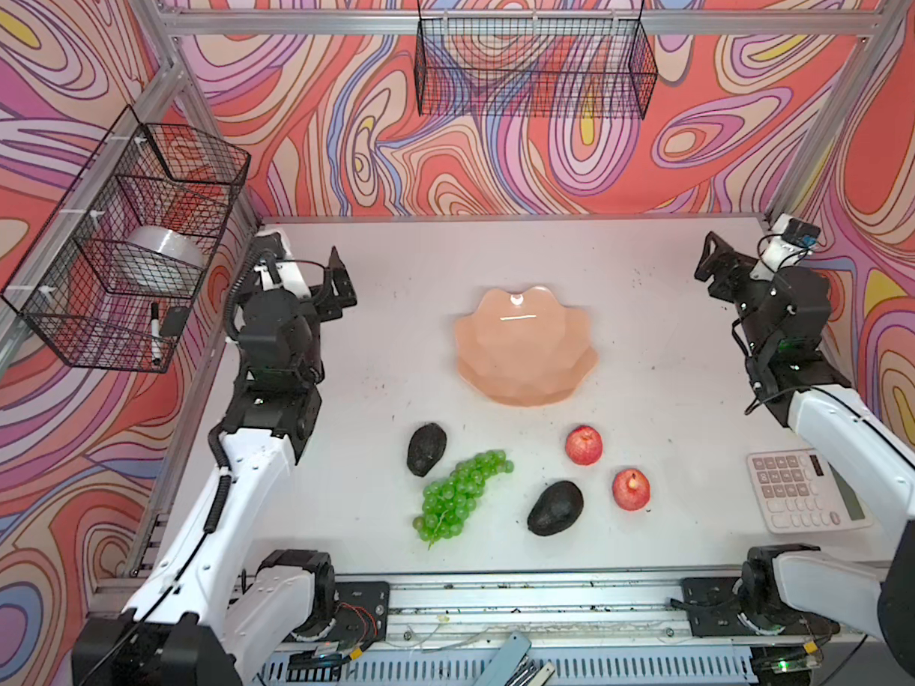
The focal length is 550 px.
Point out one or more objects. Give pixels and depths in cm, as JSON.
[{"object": "green grape bunch", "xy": [447, 502], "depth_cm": 79.8}, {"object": "teal tool at front", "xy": [510, 672], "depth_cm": 67.7}, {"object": "white tape roll", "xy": [153, 259], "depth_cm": 70.9}, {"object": "pink faceted fruit bowl", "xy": [529, 347], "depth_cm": 100.5}]
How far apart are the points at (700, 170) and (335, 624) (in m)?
1.067
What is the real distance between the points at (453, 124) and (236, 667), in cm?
90.6
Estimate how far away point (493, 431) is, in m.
0.916
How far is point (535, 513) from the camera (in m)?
0.796
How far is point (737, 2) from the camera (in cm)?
93.8
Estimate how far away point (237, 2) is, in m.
0.917
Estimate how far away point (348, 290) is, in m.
0.723
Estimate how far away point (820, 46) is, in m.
0.992
